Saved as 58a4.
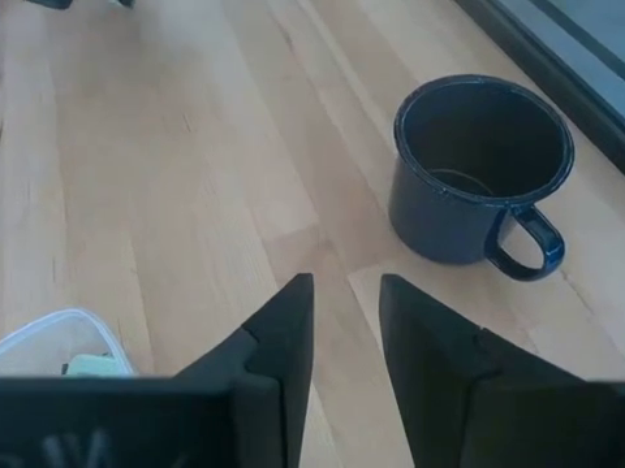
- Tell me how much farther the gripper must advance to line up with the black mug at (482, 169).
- The black mug at (482, 169): 21.7 cm.
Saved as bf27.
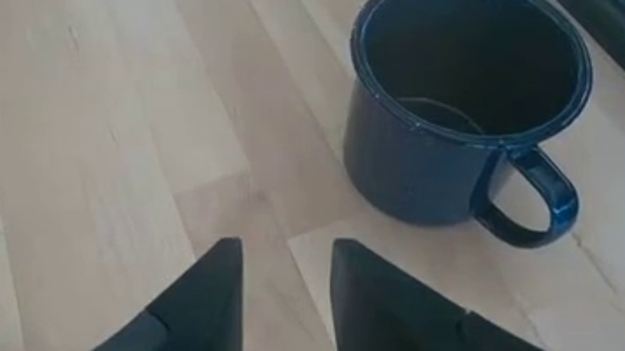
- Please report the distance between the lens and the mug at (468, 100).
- Its depth is about 31.6 cm.
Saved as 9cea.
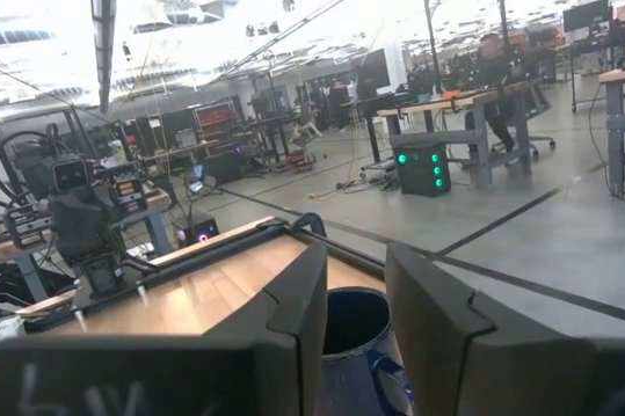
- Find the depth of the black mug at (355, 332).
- Depth: 36.7 cm.
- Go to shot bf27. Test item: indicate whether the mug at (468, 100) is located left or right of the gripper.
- From what I can see, right.
